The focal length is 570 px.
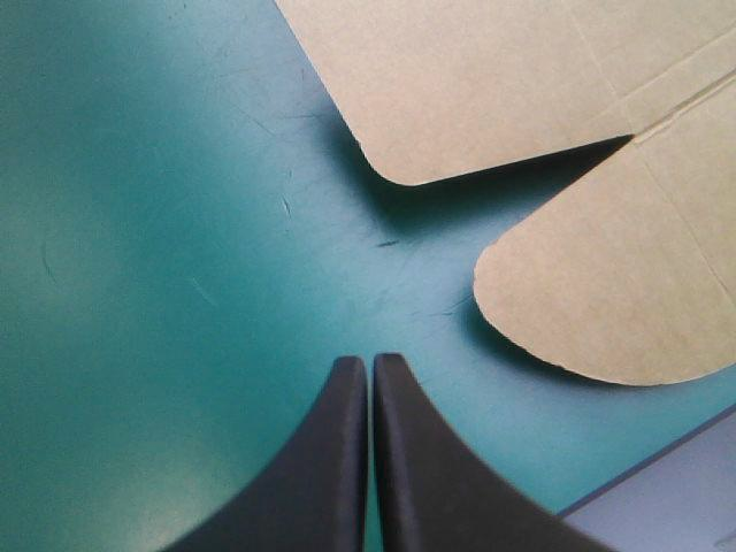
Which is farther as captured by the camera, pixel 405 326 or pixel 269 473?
pixel 405 326

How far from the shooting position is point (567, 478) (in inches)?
8.85

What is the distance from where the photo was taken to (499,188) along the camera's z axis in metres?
0.26

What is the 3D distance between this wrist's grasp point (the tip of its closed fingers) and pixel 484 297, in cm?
12.7

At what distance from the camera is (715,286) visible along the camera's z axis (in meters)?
0.22

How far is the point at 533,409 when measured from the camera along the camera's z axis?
23.4 centimetres

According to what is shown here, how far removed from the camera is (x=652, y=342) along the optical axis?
0.22 metres

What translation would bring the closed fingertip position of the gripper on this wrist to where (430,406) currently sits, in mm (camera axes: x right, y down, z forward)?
(9, -5, -26)

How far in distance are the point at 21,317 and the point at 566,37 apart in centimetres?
27.7

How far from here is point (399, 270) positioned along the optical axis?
0.26m

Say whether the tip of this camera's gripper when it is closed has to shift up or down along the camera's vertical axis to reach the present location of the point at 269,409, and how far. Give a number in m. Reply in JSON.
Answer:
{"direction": "down", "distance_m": 0.038}

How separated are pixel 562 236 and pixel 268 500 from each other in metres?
0.19

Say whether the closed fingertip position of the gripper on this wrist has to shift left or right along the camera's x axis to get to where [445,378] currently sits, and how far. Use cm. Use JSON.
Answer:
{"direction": "right", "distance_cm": 3.3}

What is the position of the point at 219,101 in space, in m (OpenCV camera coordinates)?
(-0.073, -0.074, 0.288)

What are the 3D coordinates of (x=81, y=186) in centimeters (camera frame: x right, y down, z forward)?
(-13.8, -3.0, 28.0)

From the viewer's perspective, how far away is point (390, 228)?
0.26 m

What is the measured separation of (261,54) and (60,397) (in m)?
0.19

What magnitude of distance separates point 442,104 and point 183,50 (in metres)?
0.14

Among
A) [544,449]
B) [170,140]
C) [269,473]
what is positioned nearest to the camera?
[269,473]

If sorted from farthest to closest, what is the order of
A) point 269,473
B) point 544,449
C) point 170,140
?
point 170,140, point 544,449, point 269,473

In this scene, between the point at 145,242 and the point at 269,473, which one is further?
the point at 145,242

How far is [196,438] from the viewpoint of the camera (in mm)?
242

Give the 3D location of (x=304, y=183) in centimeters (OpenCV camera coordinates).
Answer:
(-2.8, -3.1, 27.2)

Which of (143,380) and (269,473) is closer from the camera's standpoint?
(269,473)

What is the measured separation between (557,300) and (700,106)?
0.10 meters

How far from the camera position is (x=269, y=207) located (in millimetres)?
269

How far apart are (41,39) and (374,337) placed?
239mm
